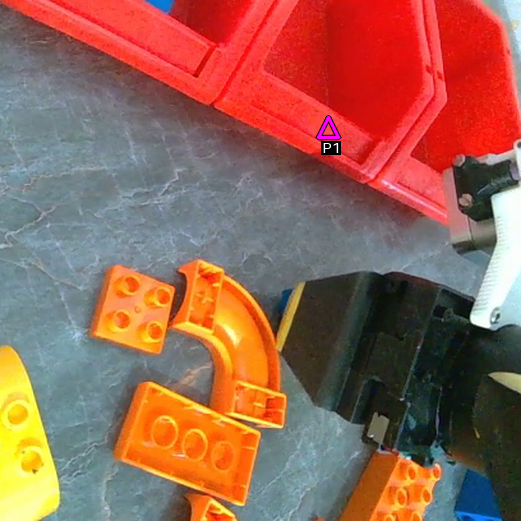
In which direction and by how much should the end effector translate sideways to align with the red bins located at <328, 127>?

Right: 58 mm

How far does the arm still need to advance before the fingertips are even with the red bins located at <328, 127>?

Roughly 215 mm

